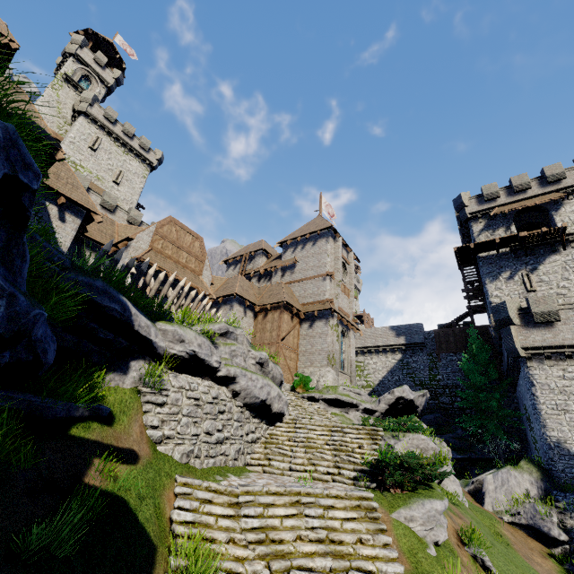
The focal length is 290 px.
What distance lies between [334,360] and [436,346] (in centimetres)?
1742

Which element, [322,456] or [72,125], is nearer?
[322,456]

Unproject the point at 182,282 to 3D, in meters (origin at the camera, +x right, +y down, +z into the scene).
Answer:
(-4.83, -0.19, 13.26)

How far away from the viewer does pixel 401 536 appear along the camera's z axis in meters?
7.70

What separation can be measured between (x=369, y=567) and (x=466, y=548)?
5.32 metres

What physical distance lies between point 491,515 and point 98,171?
162 feet

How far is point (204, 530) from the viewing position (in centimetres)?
625

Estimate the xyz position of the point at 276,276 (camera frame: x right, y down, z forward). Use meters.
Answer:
(-1.12, -1.12, 31.12)

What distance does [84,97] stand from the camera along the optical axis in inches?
1443

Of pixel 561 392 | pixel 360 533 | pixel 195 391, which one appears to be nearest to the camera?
pixel 360 533

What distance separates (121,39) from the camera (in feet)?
162

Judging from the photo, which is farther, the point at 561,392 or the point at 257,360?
the point at 561,392

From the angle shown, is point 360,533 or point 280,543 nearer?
point 280,543

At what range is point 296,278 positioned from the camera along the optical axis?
29.7m

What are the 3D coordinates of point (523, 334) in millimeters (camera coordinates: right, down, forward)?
(16276, 3305, 19766)

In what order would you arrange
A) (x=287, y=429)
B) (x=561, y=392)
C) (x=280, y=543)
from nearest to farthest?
(x=280, y=543)
(x=287, y=429)
(x=561, y=392)

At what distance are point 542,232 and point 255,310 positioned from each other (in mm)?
26120

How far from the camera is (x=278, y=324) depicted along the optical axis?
24.4 metres

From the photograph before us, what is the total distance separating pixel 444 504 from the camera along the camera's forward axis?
342 inches

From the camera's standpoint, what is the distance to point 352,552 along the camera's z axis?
22.1 feet

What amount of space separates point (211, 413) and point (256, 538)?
399 centimetres

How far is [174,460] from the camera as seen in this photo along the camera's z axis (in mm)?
8125

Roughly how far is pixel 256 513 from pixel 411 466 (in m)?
5.72
